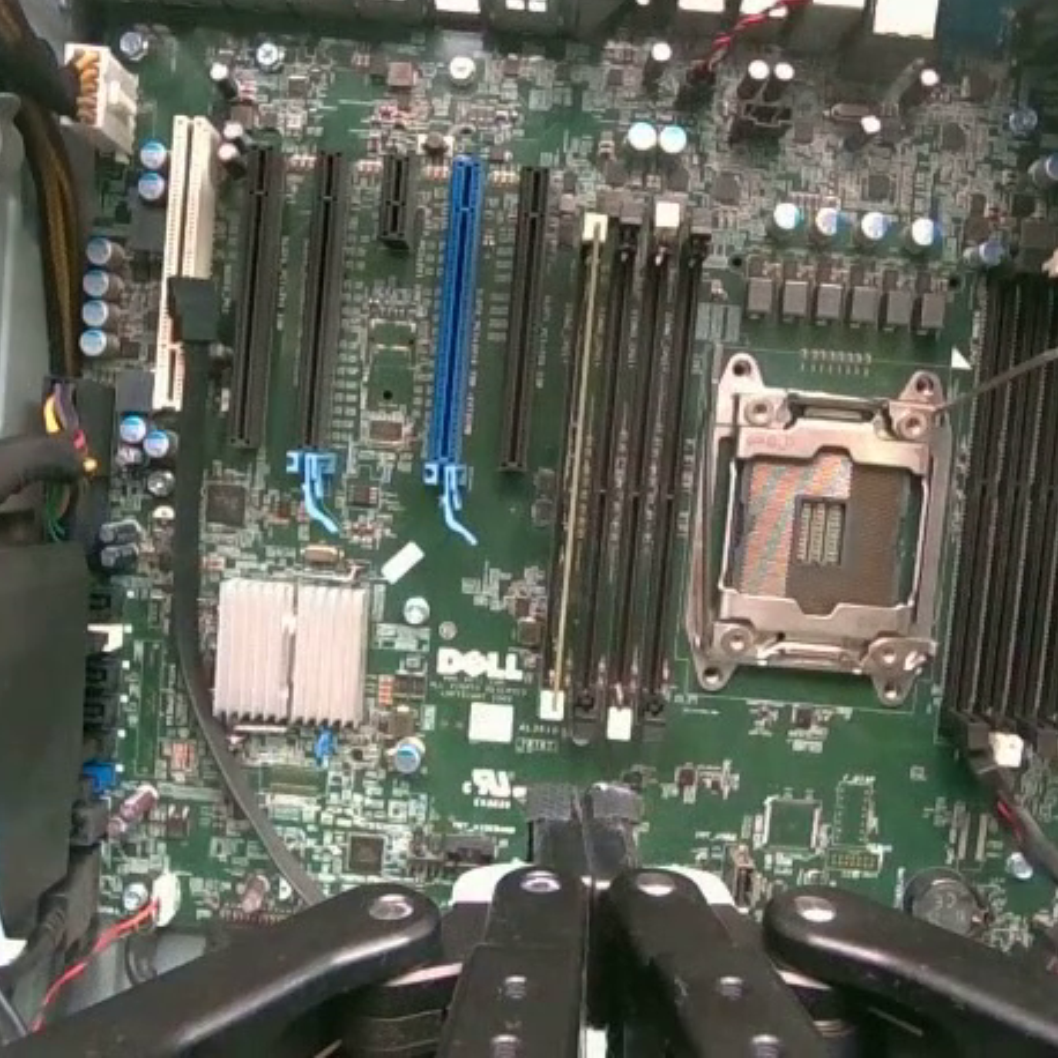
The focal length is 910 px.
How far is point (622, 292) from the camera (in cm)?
27.4
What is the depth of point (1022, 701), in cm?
27.7
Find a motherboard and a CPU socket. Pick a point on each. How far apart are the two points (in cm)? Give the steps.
Motherboard: at (611, 479), depth ≈ 27.5 cm
CPU socket: at (821, 490), depth ≈ 27.7 cm
Gap across the image ≈ 6.4 cm
Depth gap = 27.7 - 27.5 = 0.2 cm
Total distance = √(gap across the image² + depth gap²) = √(6.4² + 0.2²) = 6.4 cm
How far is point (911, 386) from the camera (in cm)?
27.6
